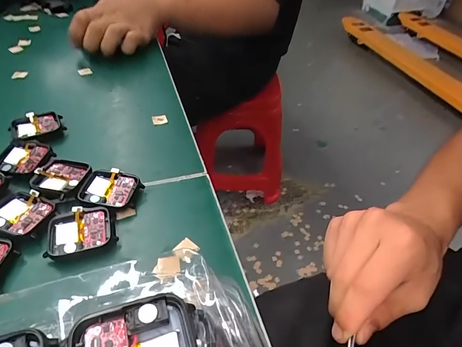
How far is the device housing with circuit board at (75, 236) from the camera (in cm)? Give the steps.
Edges: (42, 255), (115, 234)
Real size ≈ 5.6 cm
Size in the image = √((115 - 42)² + (255 - 234)²) = 76 px
Focal length ≈ 320 px
Distance = focal length · real size / size in the image = 320 · 5.6 / 76 = 23.6 cm
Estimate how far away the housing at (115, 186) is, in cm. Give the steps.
Edges: (87, 179), (143, 189)
Real size ≈ 4.7 cm
Size in the image = √((143 - 87)² + (189 - 179)²) = 57 px
Distance = focal length · real size / size in the image = 320 · 4.7 / 57 = 26.4 cm
